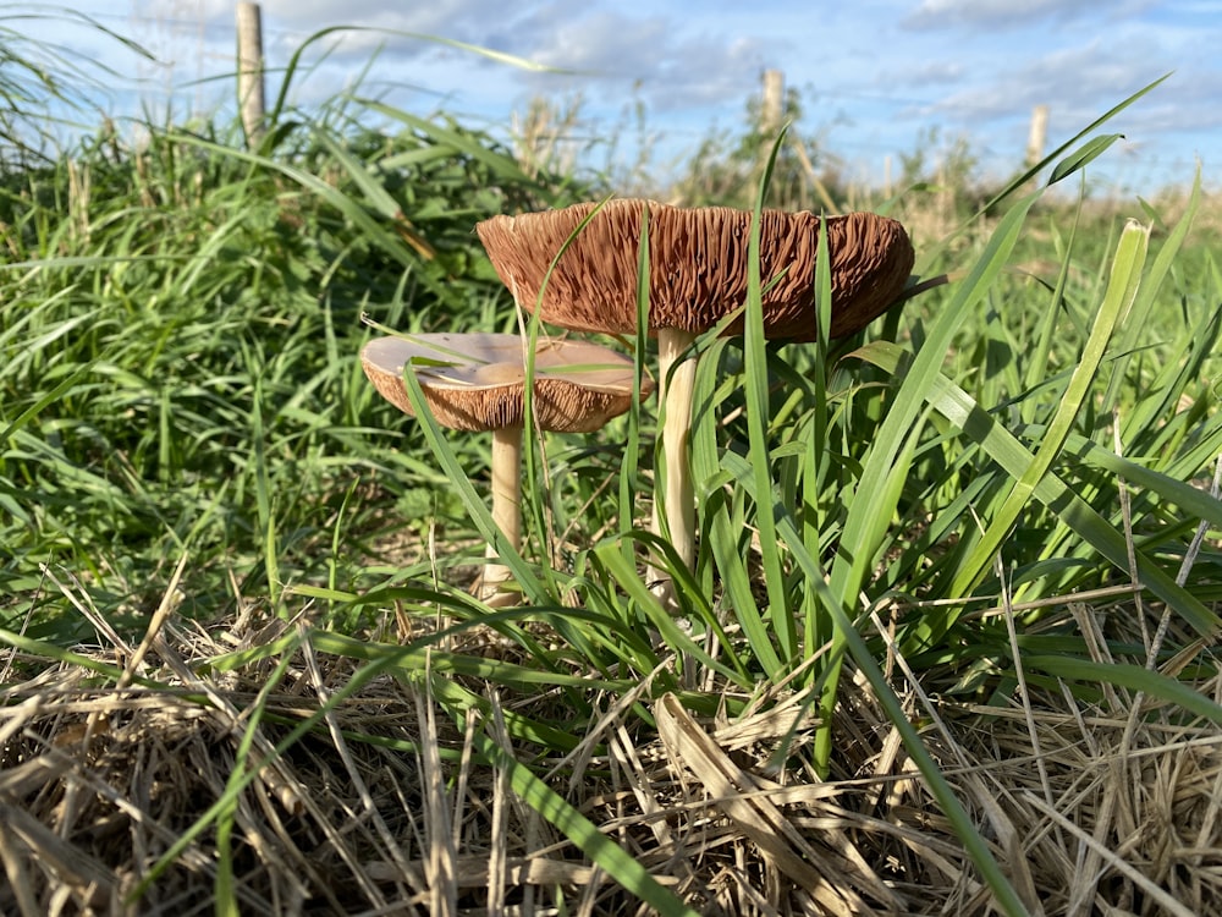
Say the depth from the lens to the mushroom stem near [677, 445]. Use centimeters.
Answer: ~31.3 cm.
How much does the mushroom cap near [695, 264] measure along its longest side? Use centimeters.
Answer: ~11.0 cm.
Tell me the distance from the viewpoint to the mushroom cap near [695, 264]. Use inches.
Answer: ~10.9 in.
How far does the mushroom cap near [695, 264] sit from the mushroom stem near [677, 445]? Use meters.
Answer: ~0.058 m.
